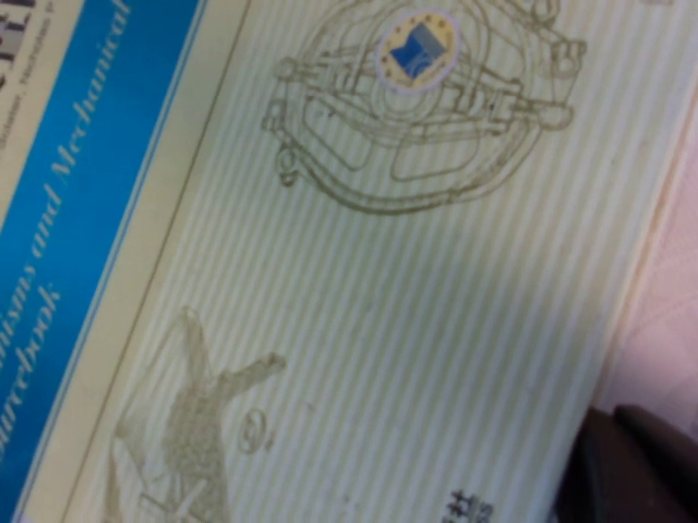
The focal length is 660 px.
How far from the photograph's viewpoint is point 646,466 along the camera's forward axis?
9.2cm

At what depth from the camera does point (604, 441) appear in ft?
0.325

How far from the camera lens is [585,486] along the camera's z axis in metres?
0.101

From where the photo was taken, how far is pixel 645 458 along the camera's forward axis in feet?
0.310

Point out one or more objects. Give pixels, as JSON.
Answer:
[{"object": "cover", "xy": [382, 274]}]

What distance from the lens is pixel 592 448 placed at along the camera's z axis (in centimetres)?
10.0
